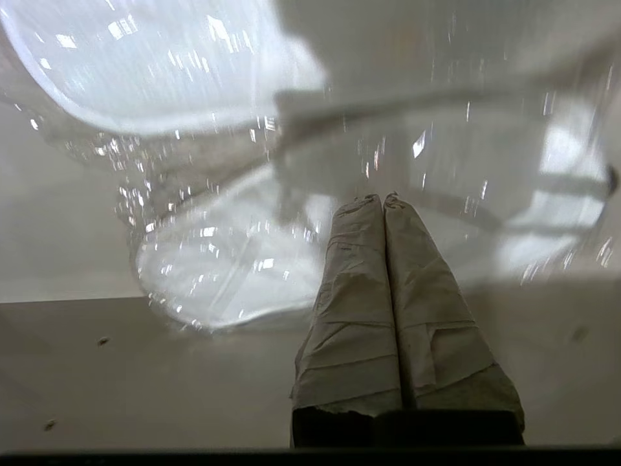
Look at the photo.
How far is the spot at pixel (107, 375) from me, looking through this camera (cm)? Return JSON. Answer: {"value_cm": 26.8}
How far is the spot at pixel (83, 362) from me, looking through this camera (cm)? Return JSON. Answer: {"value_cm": 27.8}
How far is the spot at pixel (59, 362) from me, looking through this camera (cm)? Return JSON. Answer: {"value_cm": 28.1}
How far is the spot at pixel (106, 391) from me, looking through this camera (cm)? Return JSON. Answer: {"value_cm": 26.1}
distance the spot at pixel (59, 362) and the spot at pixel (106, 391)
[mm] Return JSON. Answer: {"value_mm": 45}
